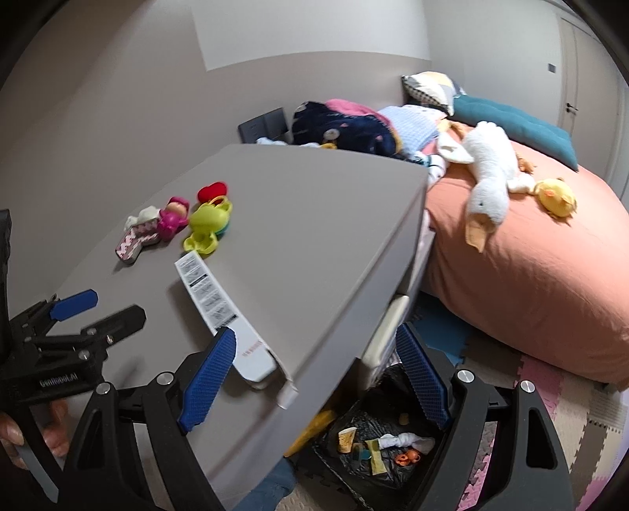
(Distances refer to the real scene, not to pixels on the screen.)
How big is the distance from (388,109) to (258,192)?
0.94 metres

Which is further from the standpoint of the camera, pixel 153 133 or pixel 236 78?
pixel 236 78

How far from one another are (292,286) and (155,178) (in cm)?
46.1

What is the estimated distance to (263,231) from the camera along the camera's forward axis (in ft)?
0.87

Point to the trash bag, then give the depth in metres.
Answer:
[377,444], 0.608 metres

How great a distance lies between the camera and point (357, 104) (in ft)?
2.07

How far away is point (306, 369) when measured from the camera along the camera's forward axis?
0.559ft

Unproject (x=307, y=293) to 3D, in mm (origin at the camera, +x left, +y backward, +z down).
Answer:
(8, -201, 24)

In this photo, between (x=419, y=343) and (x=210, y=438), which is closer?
(x=419, y=343)

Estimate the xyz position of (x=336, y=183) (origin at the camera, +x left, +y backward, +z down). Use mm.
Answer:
(-28, -312, -110)

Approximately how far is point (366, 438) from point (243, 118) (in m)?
1.05

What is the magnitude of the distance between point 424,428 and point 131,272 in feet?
2.94

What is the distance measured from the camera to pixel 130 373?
6.37 inches

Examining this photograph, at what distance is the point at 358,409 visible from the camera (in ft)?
2.13

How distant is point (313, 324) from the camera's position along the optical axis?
0.590 ft

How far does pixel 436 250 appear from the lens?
2.342 feet

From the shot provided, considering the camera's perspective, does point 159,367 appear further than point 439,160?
No

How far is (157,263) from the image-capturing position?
0.857ft
